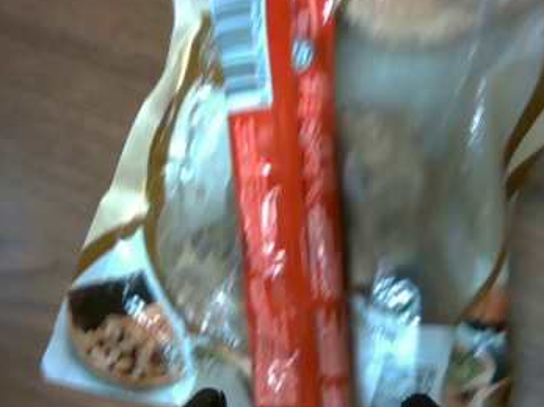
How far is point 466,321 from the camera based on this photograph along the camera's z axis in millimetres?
124

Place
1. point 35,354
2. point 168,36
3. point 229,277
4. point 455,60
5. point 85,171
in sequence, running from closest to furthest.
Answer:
1. point 455,60
2. point 229,277
3. point 168,36
4. point 85,171
5. point 35,354

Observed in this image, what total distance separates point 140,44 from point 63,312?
3.68 inches

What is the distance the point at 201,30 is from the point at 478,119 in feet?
0.295

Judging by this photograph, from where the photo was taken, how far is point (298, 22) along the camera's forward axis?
0.421 ft

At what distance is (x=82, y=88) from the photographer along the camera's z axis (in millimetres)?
197

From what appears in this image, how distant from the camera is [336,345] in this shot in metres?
0.127

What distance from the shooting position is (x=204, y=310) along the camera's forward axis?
0.487ft

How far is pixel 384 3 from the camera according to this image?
0.123m

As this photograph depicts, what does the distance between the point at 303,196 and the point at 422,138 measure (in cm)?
3.3

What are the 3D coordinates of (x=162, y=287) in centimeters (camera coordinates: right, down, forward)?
(-3.3, 2.6, 15.6)

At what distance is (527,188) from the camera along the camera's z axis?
13.6 cm

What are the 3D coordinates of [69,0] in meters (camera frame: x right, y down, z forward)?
(-0.072, -0.073, 0.194)

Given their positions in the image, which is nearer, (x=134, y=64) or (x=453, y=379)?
(x=453, y=379)

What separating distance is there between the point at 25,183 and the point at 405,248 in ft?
0.532

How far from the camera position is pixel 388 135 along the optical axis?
125 millimetres

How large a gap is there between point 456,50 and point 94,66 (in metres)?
0.131

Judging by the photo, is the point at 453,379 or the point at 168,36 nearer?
the point at 453,379

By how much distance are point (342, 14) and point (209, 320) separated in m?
0.091

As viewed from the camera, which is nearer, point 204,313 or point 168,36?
point 204,313

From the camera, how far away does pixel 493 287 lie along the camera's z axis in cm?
12.3

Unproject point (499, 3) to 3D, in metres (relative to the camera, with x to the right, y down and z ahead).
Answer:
(0.052, -0.045, 0.113)

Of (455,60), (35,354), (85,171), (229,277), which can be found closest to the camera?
(455,60)
